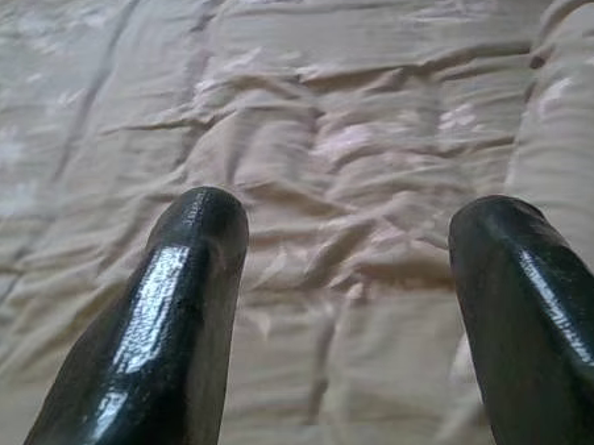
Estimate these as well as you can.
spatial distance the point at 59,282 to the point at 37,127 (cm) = 27.7
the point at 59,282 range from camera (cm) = 49.6
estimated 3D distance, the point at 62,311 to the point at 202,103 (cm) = 31.7
